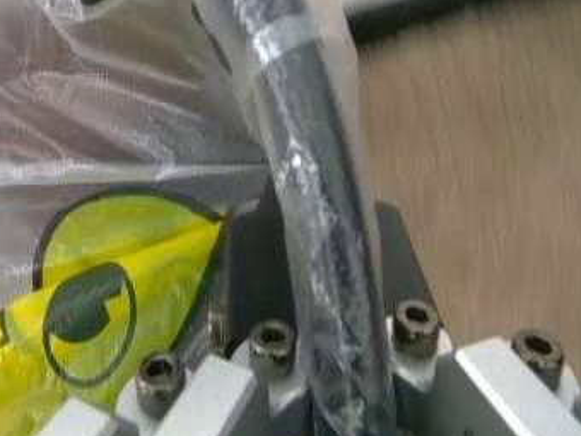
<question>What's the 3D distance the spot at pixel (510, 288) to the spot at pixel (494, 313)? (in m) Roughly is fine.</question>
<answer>0.02 m</answer>
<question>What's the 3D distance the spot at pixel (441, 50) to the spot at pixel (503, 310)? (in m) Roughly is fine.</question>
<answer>0.18 m</answer>
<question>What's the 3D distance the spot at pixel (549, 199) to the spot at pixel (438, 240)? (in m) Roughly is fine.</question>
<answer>0.08 m</answer>
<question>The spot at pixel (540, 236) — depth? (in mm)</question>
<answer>422 mm</answer>
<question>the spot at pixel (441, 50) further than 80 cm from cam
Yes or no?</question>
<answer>No</answer>
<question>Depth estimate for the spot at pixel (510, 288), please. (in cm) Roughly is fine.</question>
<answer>42 cm</answer>
